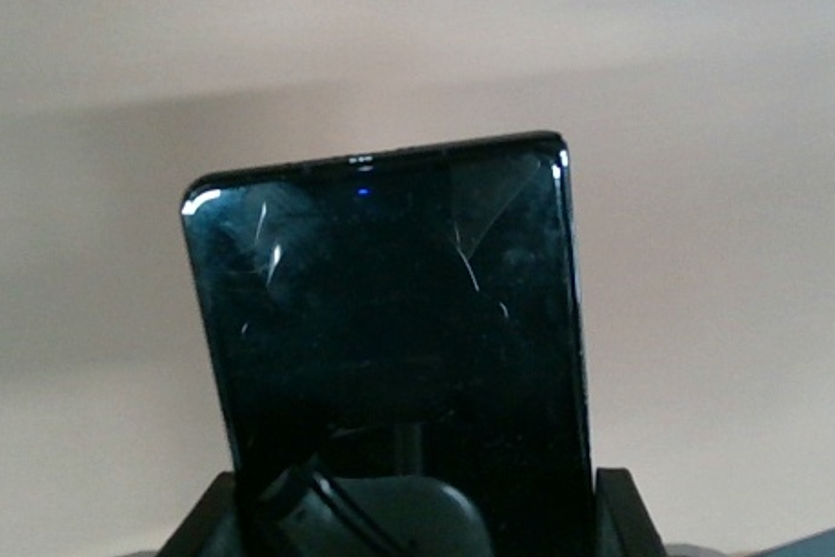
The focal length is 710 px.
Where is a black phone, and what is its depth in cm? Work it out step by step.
Pixel: (390, 295)
Edges: (226, 419), (585, 391)
Size in pixels = sqrt((585 - 226)**2 + (419 - 391)**2) = 360 px
True size ~ 6.8 cm
Depth = focal length * true size / size in pixels = 710 * 6.8 / 360 = 13.4 cm
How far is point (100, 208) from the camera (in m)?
0.22
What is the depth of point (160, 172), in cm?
22.4
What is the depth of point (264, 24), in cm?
21.6
